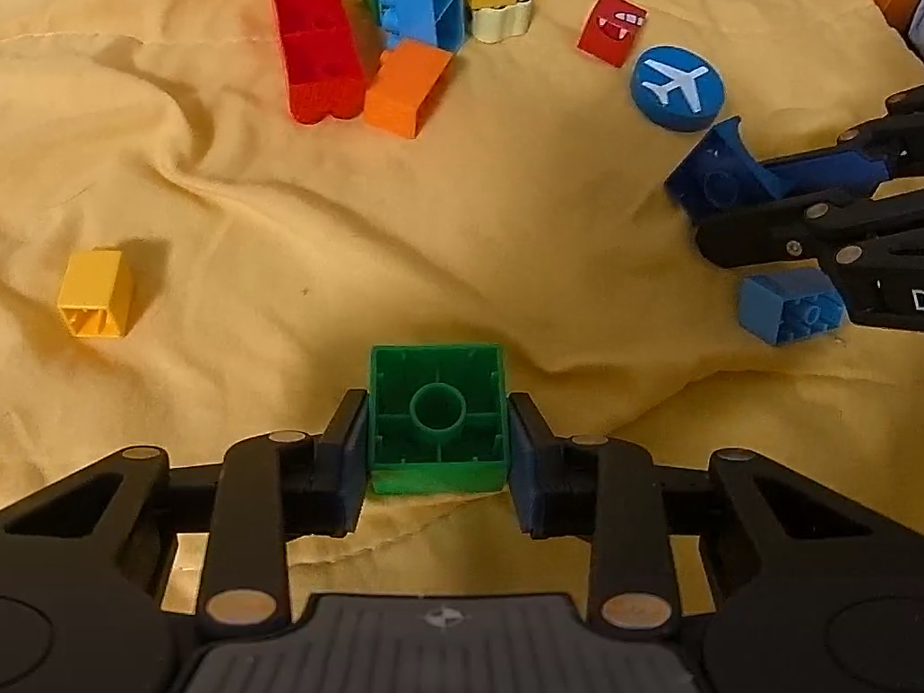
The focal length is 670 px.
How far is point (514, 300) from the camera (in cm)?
18.2
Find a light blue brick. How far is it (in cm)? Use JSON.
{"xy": [792, 308], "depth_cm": 17.1}
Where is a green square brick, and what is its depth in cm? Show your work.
Location: (438, 418)
Edges: (436, 345), (438, 494)
Apparent size = √((438 - 436)² + (494 - 345)²) = 149 px
Real size ≈ 3.2 cm
Depth = focal length × real size / apparent size = 670 × 3.2 / 149 = 14.4 cm
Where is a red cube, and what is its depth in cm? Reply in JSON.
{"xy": [613, 28], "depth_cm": 23.7}
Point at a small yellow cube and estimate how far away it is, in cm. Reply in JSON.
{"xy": [98, 292], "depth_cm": 15.1}
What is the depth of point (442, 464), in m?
0.130
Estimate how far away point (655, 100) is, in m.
0.231
